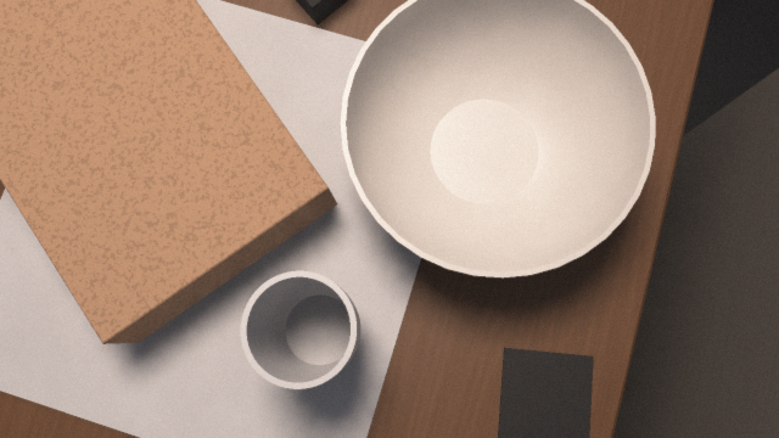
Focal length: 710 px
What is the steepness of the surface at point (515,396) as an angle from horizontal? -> 0°
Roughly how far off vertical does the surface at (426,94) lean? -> 51°
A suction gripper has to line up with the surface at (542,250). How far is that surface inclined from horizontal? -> 63°
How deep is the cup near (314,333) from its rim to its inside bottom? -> 87 mm
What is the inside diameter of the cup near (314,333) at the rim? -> 53 mm
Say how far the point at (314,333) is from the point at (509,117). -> 189 mm
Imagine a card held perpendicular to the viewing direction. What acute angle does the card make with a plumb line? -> 81°
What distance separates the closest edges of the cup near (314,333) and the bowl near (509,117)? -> 40 mm
